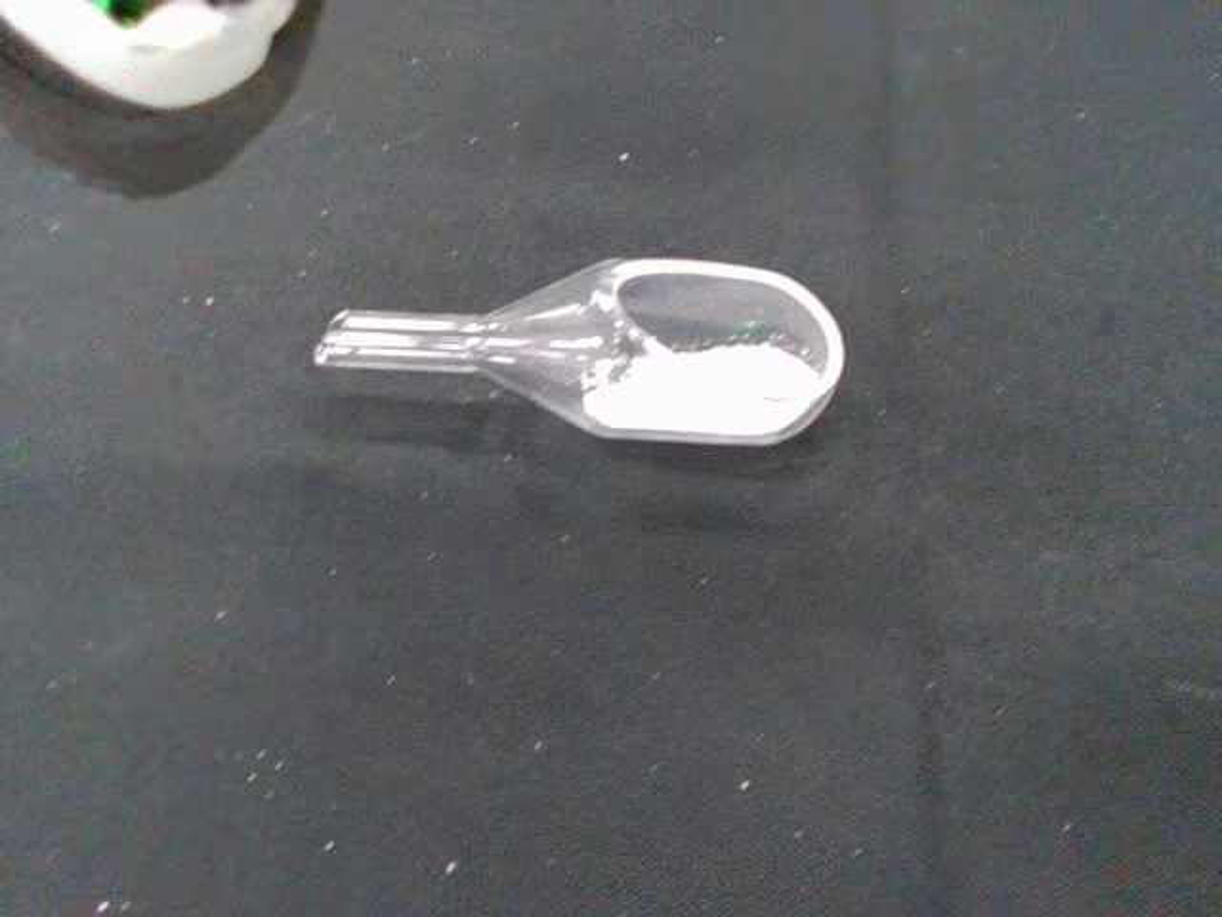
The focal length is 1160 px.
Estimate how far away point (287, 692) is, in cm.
21.0
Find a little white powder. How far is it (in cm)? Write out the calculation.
Position in the image: (699, 398)
Edge pixels: (589, 390), (818, 390)
Apparent size = 818 - 589 = 229 px
Physical size ≈ 4.5 cm
Distance = focal length × physical size / apparent size = 1160 × 4.5 / 229 = 22.8 cm
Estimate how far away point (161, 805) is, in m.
0.20
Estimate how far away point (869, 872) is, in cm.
18.6
